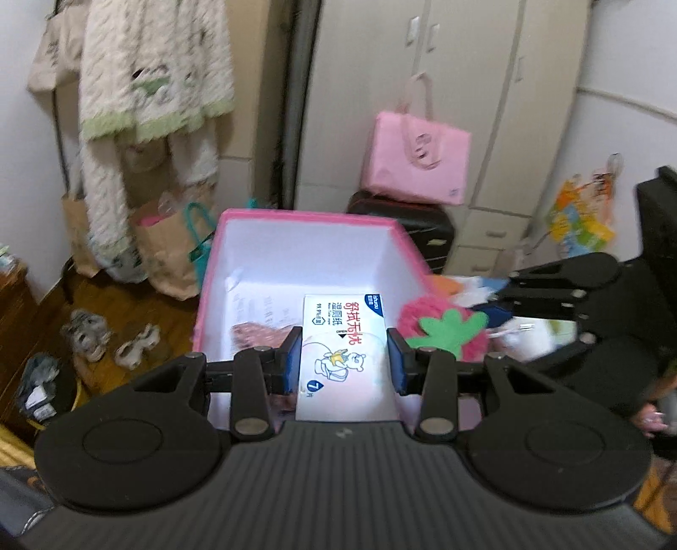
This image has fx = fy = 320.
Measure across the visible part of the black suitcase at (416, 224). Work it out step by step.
True size ≈ 33.5 cm
Edge pixels: (367, 191), (450, 248)
Apparent size = sqrt((450 - 367)^2 + (248 - 191)^2) = 101 px
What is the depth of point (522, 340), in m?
0.329
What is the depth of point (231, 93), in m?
0.869
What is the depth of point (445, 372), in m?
0.087
